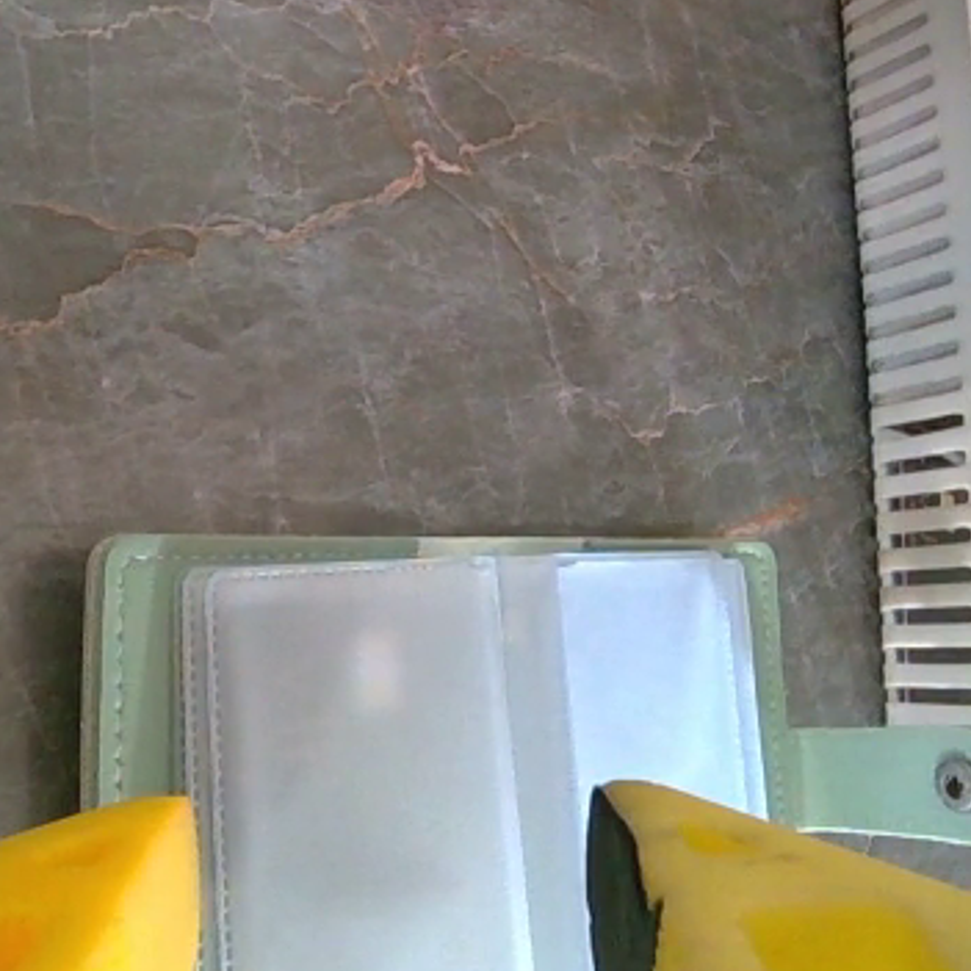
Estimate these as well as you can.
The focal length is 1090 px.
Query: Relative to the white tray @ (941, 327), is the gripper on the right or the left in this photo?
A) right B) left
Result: B
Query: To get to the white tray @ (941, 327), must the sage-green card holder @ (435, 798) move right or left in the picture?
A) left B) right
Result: B
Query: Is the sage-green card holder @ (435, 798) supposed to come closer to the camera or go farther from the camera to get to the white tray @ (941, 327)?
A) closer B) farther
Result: B
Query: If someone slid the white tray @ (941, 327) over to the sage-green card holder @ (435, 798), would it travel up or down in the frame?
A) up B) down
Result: B
